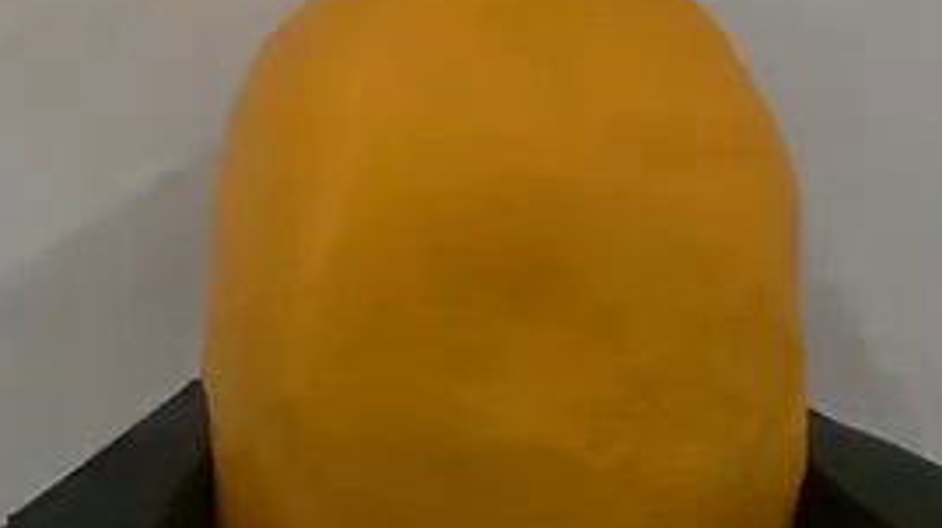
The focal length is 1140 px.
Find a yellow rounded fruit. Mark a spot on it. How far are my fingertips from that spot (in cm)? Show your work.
Where the fingertips would meet: pixel (475, 451), depth ~ 11.0 cm
Yellow rounded fruit: pixel (506, 333), depth ~ 7.3 cm
Forward = object depth - fingertip depth = 7.3 - 11.0 = -3.7 cm
Right of the fingertips ~ -0.1 cm
Down from the fingertips ~ -1.4 cm
Distance = sqrt(forward**2 + right**2 + down**2) = sqrt((-3.7)**2 + (-0.1)**2 + (-1.4)**2) = 4.0 cm
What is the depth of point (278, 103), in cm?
8.2
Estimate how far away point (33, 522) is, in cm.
7.5
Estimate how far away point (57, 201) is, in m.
0.128
